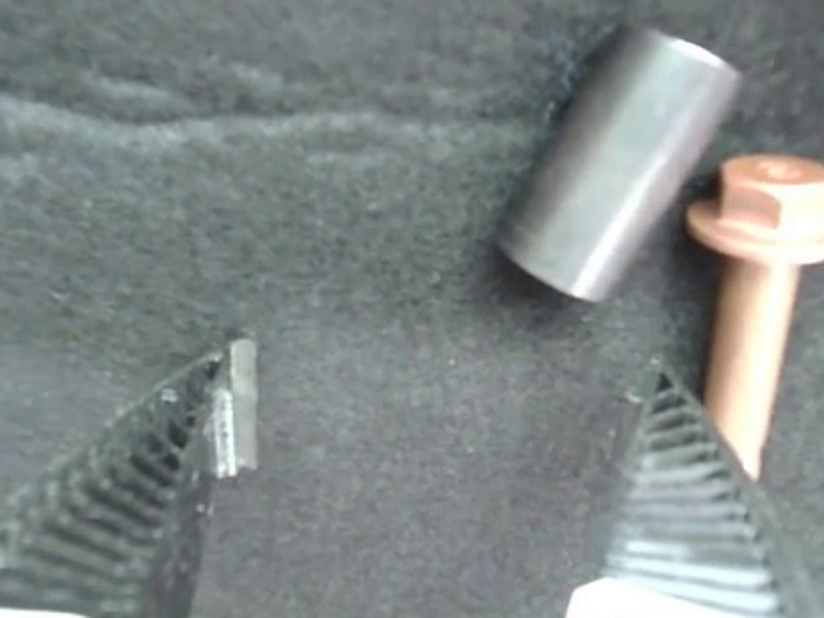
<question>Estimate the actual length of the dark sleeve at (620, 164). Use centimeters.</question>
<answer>3.8 cm.</answer>
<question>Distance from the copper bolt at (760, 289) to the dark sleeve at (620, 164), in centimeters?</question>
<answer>3.4 cm or so.</answer>
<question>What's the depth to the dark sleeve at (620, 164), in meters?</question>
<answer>0.114 m from the camera.</answer>
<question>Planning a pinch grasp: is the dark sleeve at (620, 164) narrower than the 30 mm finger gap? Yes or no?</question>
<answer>Yes</answer>
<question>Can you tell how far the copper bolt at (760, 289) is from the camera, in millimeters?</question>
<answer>Somewhere near 126 mm.</answer>
